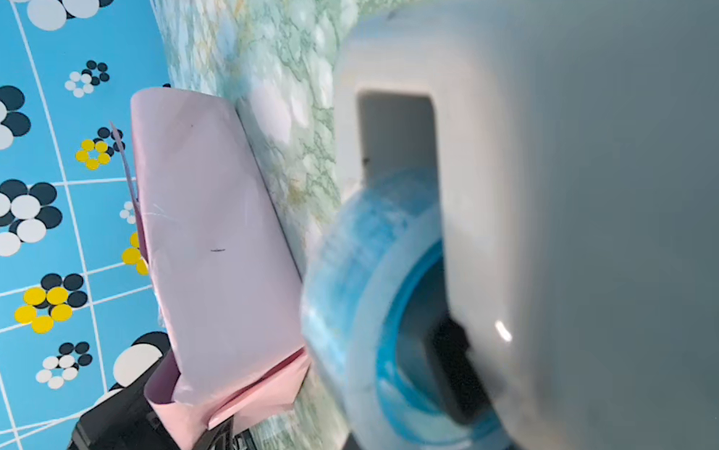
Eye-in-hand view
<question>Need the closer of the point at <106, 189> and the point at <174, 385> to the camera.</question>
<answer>The point at <174, 385>.</answer>
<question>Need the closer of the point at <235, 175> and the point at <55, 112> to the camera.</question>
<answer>The point at <235, 175>.</answer>
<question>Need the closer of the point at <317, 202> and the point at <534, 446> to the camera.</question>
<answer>The point at <534, 446>.</answer>
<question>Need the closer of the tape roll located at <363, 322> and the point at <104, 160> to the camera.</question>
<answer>The tape roll located at <363, 322>.</answer>
